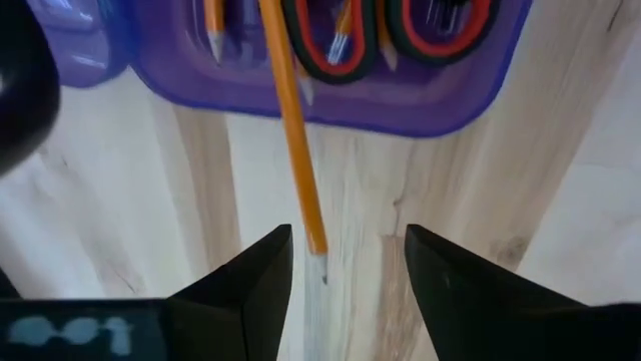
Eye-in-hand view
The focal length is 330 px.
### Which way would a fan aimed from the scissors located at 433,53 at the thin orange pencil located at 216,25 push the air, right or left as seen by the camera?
left

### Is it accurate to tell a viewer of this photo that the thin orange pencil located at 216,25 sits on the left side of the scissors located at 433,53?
yes

